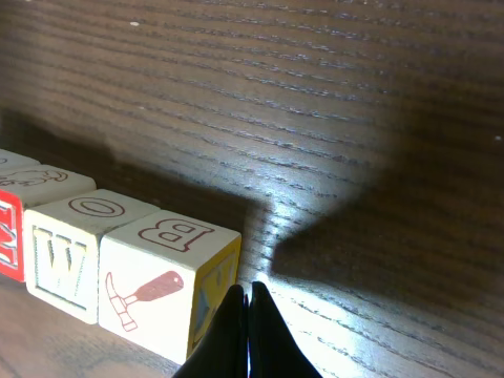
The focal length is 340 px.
Prompt: Which gripper-frame move puts the fingers right at the white block at (66, 225)?
Response: left by 47 millimetres, then up by 24 millimetres, then forward by 7 millimetres

